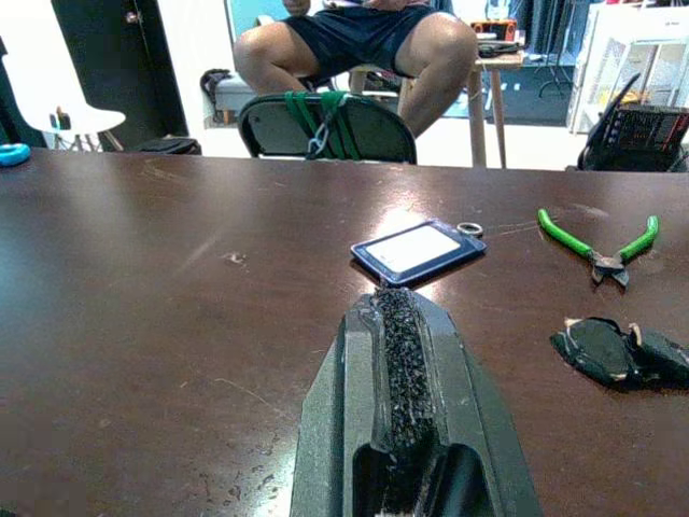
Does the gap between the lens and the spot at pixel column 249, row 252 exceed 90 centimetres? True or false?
false
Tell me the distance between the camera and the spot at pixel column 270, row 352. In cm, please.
28.6
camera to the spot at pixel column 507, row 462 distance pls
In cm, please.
7.0
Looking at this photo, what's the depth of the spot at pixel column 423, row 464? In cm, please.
6.7
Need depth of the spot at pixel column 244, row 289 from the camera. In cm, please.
35.3
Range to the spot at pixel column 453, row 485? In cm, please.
6.8
